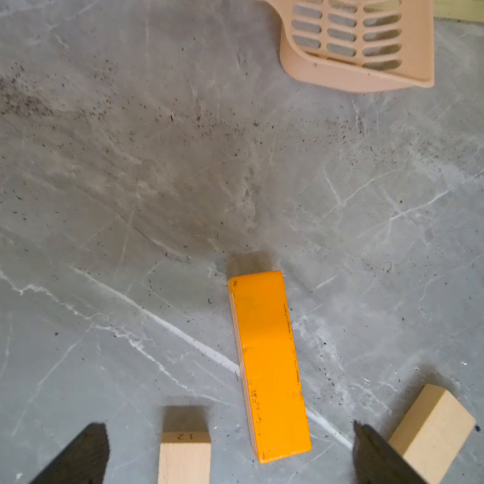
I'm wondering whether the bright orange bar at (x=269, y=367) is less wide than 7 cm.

yes

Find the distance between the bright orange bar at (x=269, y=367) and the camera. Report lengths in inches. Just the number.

6.3

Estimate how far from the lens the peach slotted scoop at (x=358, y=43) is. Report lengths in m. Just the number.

0.197

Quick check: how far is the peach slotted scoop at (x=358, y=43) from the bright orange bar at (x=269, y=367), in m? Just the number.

0.196

